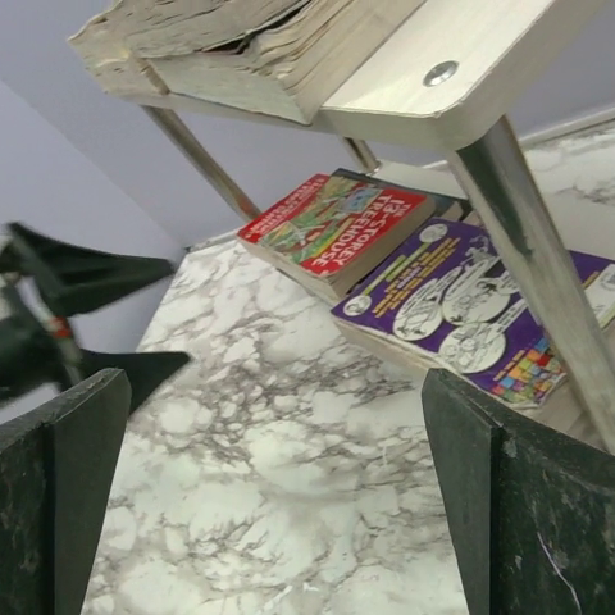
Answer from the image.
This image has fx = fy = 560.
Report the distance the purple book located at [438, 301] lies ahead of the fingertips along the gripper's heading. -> I'd say 179 millimeters.
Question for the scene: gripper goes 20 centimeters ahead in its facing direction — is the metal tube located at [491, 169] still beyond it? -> No.
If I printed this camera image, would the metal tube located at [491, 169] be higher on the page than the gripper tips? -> Yes.
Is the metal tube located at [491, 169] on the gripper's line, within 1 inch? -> No.
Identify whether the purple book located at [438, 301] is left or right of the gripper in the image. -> For the purple book located at [438, 301], it's right.
